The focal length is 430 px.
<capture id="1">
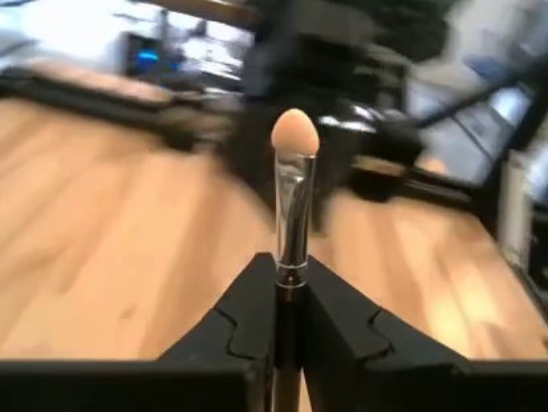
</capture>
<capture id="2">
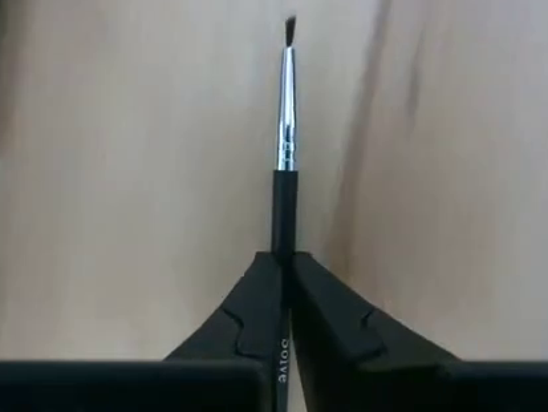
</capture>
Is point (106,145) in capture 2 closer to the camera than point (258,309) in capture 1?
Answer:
no
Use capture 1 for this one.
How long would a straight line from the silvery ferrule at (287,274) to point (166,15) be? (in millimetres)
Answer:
approx. 1867 millimetres
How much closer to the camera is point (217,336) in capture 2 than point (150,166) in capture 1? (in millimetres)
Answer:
477 millimetres
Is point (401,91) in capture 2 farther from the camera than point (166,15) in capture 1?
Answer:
no
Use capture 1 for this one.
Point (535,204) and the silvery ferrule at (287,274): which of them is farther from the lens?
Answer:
point (535,204)
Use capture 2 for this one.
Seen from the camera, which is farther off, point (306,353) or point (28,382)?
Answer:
point (306,353)
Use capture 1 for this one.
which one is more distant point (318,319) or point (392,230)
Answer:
point (392,230)
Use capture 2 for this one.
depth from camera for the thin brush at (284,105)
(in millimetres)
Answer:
approx. 98 millimetres
